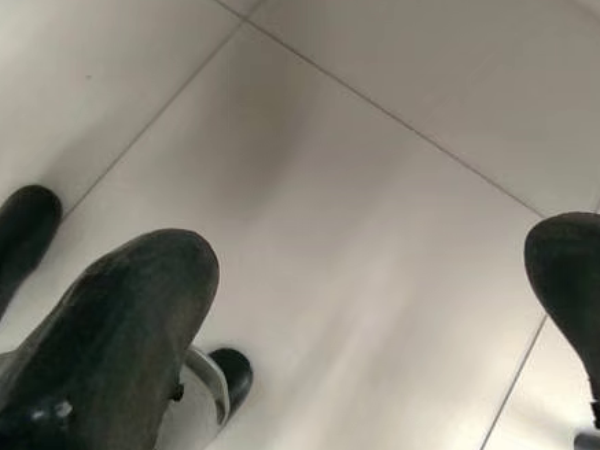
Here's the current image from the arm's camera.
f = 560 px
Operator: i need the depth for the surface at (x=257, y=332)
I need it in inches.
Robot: 25.1
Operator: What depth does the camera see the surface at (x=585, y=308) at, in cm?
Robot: 8.2
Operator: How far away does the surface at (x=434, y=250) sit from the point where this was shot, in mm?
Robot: 682
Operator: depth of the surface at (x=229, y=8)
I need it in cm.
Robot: 76.5
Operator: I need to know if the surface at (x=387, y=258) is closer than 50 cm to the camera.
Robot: No
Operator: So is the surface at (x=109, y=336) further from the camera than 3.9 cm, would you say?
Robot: Yes
